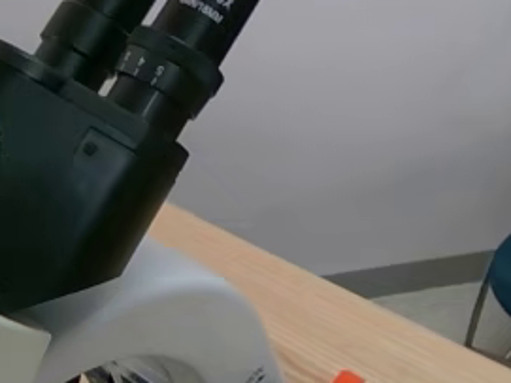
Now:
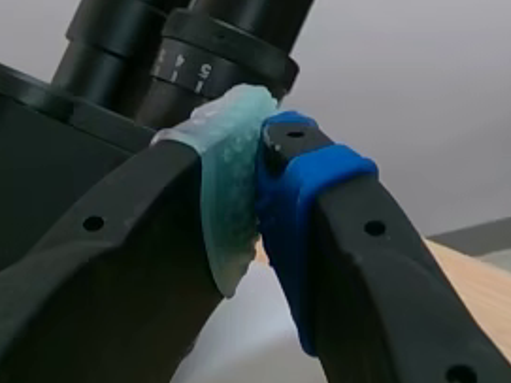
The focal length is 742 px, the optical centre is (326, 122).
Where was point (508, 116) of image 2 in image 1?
[375, 173]
